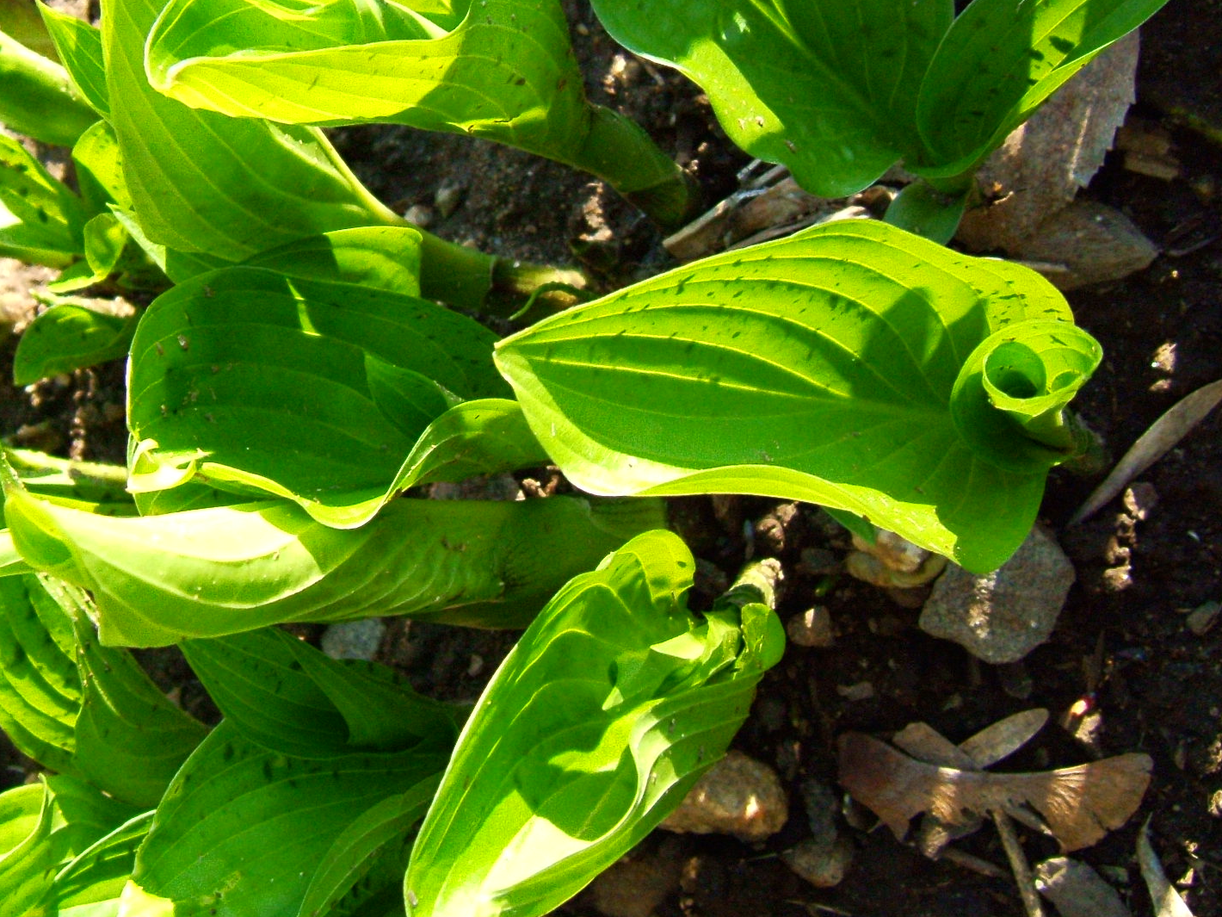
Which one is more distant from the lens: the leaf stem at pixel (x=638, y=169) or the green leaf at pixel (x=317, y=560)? The leaf stem
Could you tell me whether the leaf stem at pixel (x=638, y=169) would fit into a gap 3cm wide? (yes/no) Yes
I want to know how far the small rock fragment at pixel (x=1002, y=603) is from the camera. 44cm
